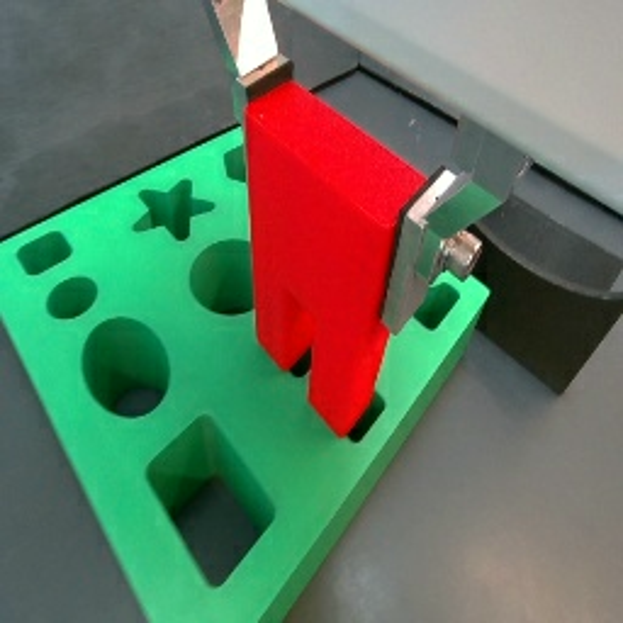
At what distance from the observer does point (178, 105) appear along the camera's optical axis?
39.4 centimetres

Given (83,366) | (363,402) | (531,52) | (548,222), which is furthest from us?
(548,222)

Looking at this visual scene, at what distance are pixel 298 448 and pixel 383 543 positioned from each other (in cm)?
7.1

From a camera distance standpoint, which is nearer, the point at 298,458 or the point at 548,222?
the point at 298,458

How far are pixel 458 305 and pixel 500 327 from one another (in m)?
0.069

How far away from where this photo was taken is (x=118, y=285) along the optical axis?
221 millimetres

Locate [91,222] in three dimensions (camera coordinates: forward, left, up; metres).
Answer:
(0.250, 0.141, 0.045)

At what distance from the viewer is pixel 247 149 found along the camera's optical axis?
13.9cm

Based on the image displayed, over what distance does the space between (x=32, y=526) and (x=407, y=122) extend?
1.550 ft

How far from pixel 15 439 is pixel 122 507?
0.372 feet

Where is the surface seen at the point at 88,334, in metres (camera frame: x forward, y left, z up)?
(0.201, 0.114, -0.008)

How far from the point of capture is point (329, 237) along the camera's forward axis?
125 mm

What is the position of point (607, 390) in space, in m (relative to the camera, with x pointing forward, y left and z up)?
(0.275, -0.221, -0.042)

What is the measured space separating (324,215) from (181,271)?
0.137m

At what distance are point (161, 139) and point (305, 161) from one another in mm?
315

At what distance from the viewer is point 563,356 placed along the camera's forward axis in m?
0.256

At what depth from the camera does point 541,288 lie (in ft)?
0.818

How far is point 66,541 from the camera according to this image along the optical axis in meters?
0.193

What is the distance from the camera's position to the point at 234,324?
21.3cm

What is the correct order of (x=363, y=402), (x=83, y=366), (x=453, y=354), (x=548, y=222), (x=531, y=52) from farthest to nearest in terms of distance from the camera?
(x=548, y=222), (x=453, y=354), (x=83, y=366), (x=363, y=402), (x=531, y=52)

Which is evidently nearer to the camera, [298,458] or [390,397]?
[298,458]

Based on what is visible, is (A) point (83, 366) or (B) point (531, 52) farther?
(A) point (83, 366)

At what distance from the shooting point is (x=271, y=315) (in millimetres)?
181
